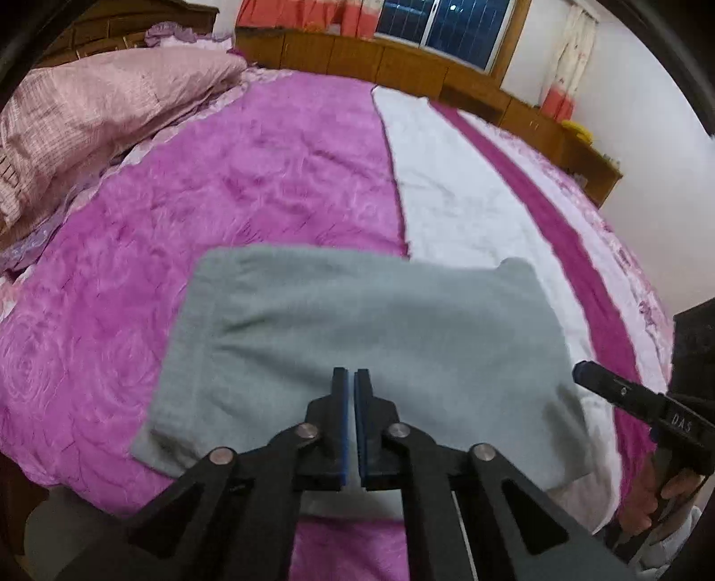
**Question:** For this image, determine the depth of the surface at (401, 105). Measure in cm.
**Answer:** 75.6 cm

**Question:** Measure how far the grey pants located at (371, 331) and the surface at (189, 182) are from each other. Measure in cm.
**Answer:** 26.8 cm

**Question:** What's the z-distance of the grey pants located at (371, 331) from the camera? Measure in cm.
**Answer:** 15.0 cm

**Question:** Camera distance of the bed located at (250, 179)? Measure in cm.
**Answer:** 28.7 cm

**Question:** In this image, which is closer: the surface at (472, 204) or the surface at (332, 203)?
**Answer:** the surface at (332, 203)

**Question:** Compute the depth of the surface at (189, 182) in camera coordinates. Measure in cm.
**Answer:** 25.4 cm

